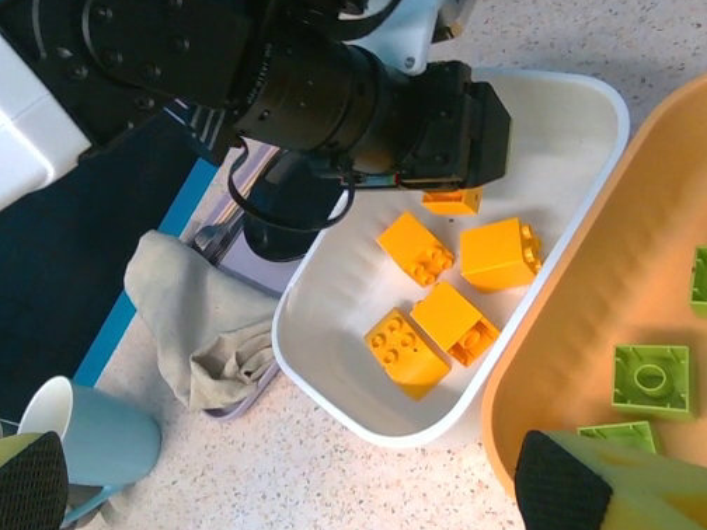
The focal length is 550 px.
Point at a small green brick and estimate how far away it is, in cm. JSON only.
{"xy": [652, 373], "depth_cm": 26.5}
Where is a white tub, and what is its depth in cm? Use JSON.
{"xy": [571, 118], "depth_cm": 34.5}
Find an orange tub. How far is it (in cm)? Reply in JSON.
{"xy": [619, 285], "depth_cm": 29.8}
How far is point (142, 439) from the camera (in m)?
0.491
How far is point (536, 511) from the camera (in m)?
0.087
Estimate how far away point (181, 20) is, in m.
0.181
